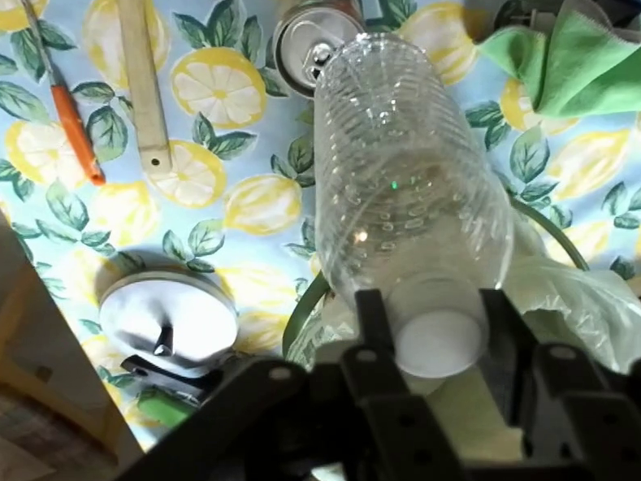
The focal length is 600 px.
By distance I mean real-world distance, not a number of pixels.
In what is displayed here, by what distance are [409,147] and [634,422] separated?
12.3cm

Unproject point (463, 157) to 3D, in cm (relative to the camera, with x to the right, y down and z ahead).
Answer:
(4.8, -2.8, 20.0)

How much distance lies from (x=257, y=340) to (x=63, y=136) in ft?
1.068

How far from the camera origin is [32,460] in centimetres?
152.7

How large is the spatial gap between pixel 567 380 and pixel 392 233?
7.5 centimetres

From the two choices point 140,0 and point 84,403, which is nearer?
point 140,0

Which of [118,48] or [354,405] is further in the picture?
[118,48]

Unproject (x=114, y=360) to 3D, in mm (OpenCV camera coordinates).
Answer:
(-265, 154, 765)

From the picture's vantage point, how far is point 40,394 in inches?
57.09

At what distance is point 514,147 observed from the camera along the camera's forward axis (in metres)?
0.557

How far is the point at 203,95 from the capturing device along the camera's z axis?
52.4 centimetres

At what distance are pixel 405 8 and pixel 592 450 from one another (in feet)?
1.454

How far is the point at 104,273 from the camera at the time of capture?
664 mm

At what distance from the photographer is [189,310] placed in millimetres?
671

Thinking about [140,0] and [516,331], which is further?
[140,0]

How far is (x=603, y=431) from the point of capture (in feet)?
0.305

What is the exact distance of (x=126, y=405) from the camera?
0.830m

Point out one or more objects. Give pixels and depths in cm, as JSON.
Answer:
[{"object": "silvery can", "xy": [317, 41], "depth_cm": 33.6}]
